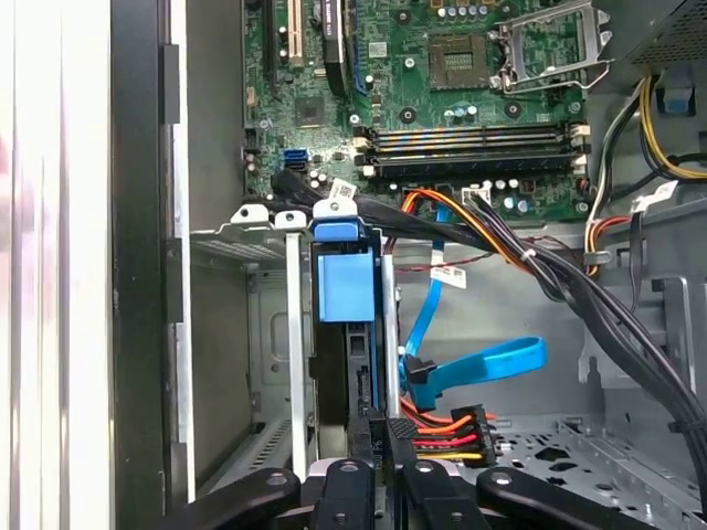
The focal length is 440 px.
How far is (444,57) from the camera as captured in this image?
31.5cm

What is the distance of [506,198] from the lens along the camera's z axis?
0.30m

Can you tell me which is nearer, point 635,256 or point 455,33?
point 635,256

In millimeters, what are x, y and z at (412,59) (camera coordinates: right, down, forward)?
(45, -154, 318)

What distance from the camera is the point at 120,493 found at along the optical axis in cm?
15.4

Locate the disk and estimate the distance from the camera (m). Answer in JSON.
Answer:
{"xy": [357, 331], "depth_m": 0.175}

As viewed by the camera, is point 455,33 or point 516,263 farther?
point 455,33

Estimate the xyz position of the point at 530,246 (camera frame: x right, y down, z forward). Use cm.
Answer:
(10.6, -1.4, 25.7)

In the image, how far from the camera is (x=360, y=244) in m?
0.18

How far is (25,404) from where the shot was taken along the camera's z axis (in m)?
0.34

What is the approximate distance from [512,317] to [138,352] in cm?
25.5

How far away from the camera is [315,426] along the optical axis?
17.4 cm

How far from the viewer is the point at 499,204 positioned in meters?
0.31

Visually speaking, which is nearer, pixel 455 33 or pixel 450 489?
pixel 450 489

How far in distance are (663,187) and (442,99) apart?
0.15 metres

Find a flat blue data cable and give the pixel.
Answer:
(487, 363)

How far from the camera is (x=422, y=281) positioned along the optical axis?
0.32 metres

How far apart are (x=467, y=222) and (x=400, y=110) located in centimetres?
10.8

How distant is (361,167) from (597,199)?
16.2cm
